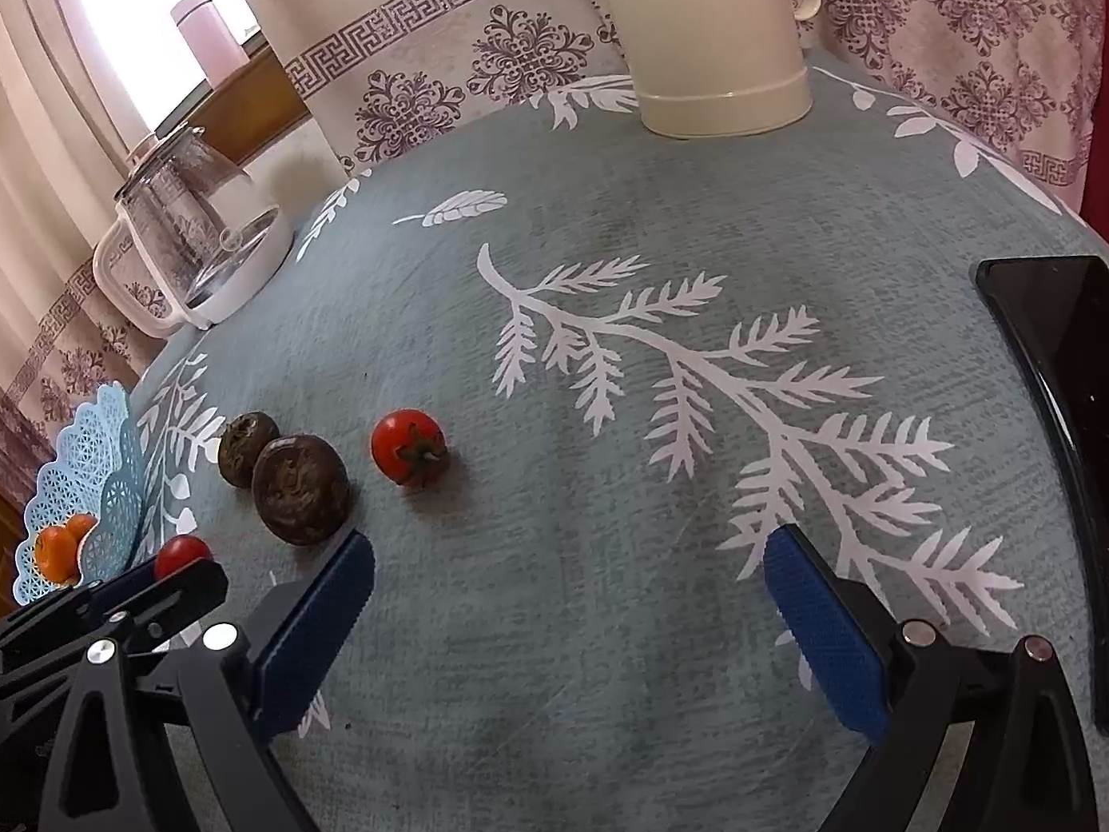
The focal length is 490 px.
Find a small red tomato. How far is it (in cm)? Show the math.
Position in the image: (410, 450)
Endpoints: (396, 411), (421, 487)
Span in pixels = √((421 - 396)² + (487 - 411)²) = 80 px
True span ≈ 2.8 cm
Depth = focal length × true span / span in pixels = 490 × 2.8 / 80 = 17.1 cm
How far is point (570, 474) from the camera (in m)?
0.152
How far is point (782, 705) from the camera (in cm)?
8.9
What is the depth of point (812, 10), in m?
0.239
